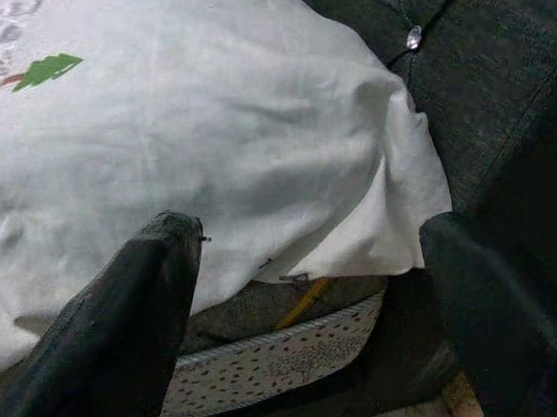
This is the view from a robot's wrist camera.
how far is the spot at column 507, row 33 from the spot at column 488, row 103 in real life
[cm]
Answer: about 4.2 centimetres
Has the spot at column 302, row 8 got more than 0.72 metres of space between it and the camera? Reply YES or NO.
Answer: NO
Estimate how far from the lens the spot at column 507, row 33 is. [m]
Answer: about 0.228 metres
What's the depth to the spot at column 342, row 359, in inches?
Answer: about 17.2 inches
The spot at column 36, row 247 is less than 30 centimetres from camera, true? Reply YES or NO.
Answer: YES
